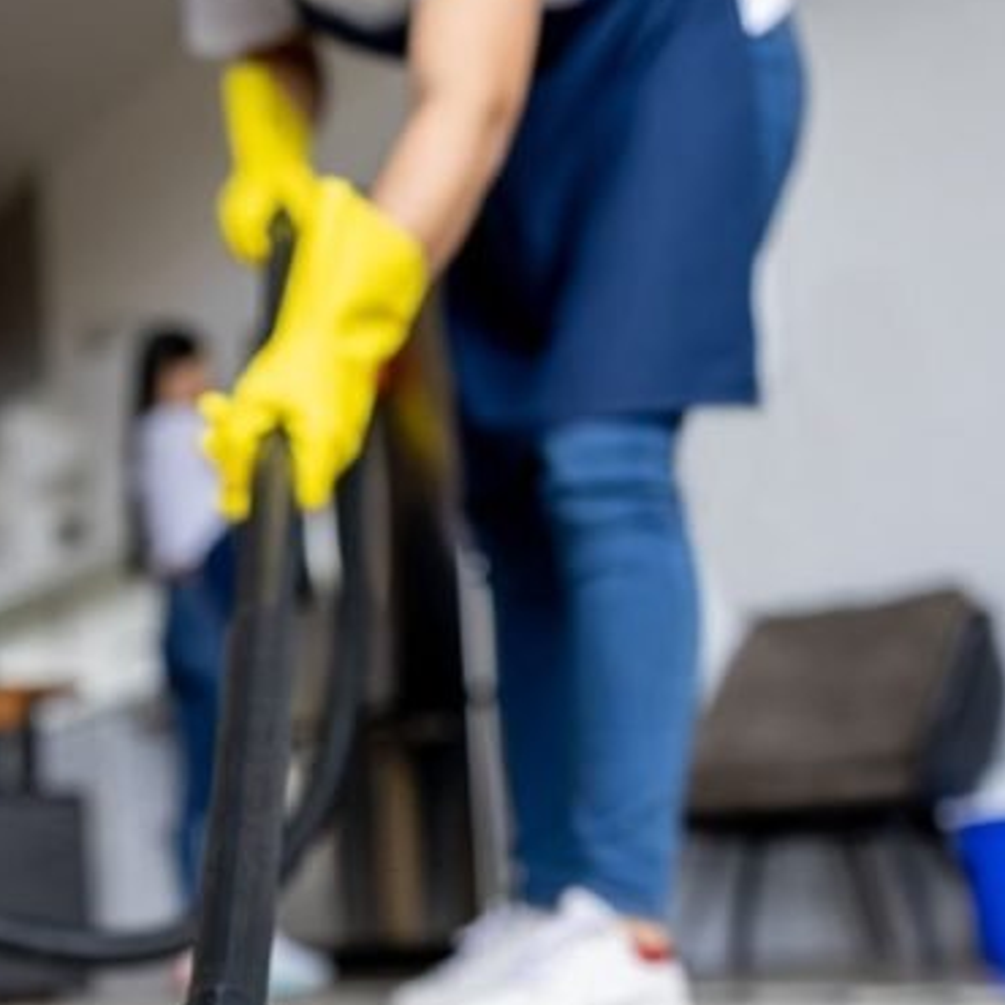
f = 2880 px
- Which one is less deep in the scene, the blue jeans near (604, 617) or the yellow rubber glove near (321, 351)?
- the yellow rubber glove
